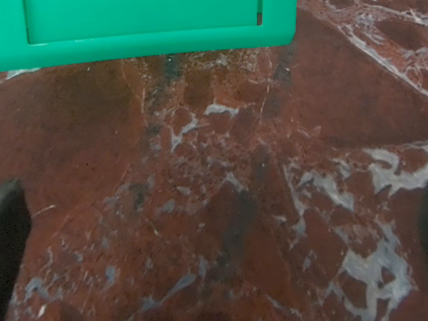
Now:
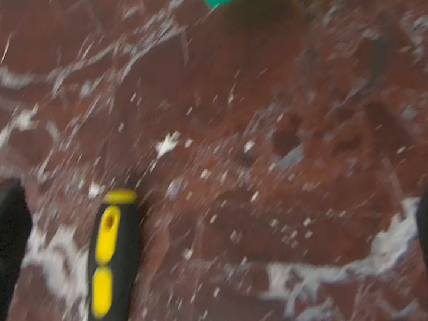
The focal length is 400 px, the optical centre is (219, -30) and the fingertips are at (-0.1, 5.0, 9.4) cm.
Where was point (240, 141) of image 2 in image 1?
out of view
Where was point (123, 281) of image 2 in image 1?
out of view
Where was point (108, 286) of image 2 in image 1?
out of view
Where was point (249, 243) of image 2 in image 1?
out of view
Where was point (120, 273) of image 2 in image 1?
out of view
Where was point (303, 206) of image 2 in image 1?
out of view
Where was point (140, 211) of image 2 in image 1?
out of view
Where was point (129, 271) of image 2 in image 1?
out of view
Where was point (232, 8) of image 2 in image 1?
[40, 84]
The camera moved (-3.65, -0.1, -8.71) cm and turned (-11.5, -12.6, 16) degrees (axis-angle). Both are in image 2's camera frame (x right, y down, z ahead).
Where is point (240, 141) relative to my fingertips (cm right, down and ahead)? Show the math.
Same point in image 1: out of view, so can't triangulate
Estimated depth ≈ 23.9 cm
Right of the camera ≈ 1.3 cm
Down from the camera ≈ 9.6 cm
From the fingertips = (right, down, depth) - fingertips = (1.3, 9.6, 23.9) - (-0.1, 5.0, 9.4) = (1.4, 4.6, 14.5) cm
Would the fingertips close on that exact spot? no
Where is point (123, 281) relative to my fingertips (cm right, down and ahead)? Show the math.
Same point in image 1: out of view, so can't triangulate
Estimated depth ≈ 20.5 cm
Right of the camera ≈ -4.9 cm
Down from the camera ≈ 14.9 cm
From the fingertips = (right, down, depth) - fingertips = (-4.9, 14.9, 20.5) - (-0.1, 5.0, 9.4) = (-4.8, 9.9, 11.1) cm
Would the fingertips close on that exact spot? no
